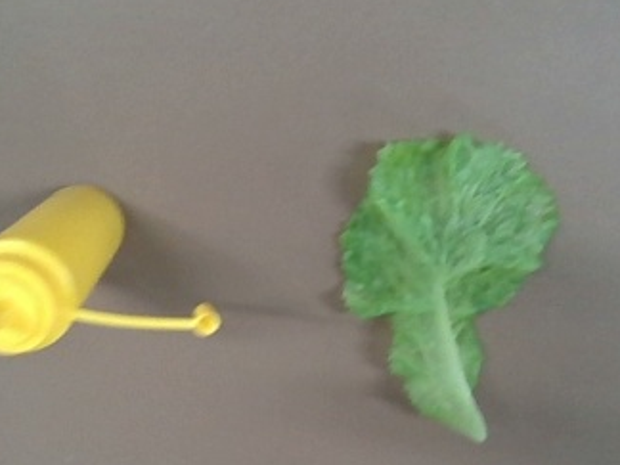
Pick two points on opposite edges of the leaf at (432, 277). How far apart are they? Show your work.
Physical size ≈ 13.9 cm
Edge pixels: (399, 376), (479, 142)
Size in pixels = √((479 - 399)² + (376 - 142)²) = 247 px
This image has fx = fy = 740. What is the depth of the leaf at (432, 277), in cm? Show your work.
Distance from the camera = focal length · physical size / size in pixels = 740 · 13.9 / 247 = 41.6 cm
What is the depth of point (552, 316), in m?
0.443
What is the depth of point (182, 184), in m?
0.418
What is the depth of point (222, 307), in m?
0.443
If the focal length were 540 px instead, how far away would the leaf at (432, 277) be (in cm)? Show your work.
Distance from the camera = focal length · physical size / size in pixels = 540 · 13.9 / 247 = 30.4 cm
